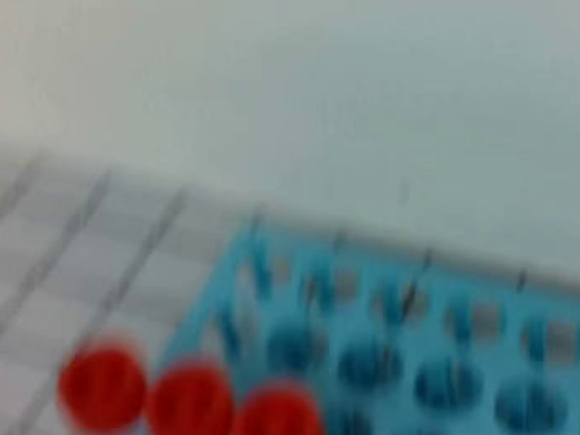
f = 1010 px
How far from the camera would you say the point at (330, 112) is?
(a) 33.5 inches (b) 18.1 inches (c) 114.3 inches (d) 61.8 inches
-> (b) 18.1 inches
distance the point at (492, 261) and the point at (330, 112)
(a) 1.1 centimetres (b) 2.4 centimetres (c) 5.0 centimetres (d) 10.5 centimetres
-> (d) 10.5 centimetres
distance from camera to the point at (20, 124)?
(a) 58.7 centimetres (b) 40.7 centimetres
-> (a) 58.7 centimetres
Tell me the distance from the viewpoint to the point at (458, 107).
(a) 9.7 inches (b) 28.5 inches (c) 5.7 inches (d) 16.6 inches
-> (d) 16.6 inches
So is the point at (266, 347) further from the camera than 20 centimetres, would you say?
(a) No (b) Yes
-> (b) Yes
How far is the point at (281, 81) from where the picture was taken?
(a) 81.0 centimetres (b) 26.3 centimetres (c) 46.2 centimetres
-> (c) 46.2 centimetres
